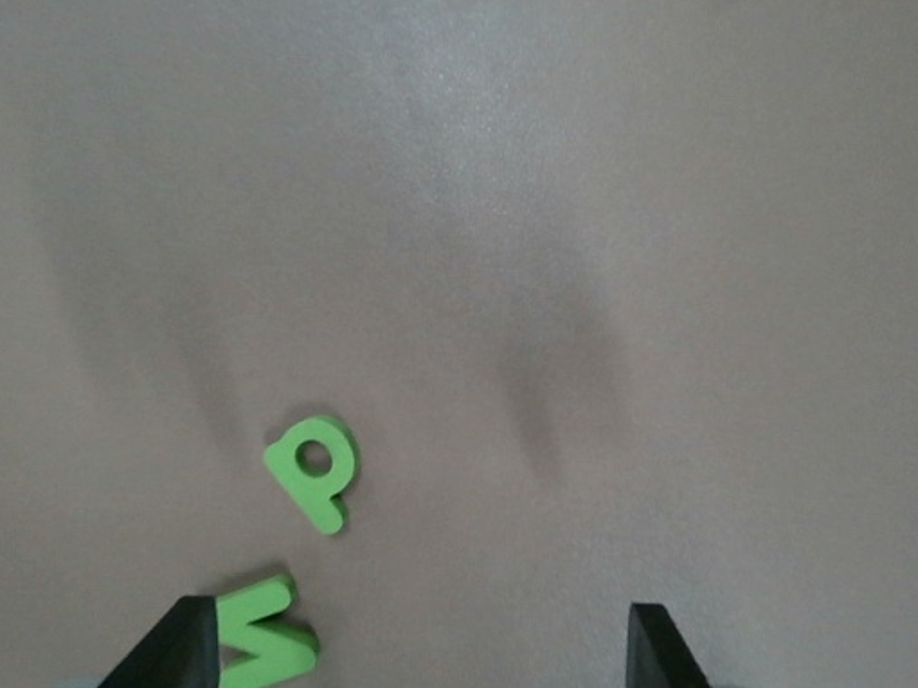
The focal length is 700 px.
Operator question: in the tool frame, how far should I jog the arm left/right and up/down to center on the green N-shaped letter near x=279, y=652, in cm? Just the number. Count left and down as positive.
[+4.7, +2.8]
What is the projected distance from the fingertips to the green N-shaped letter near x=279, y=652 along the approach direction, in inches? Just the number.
1.8
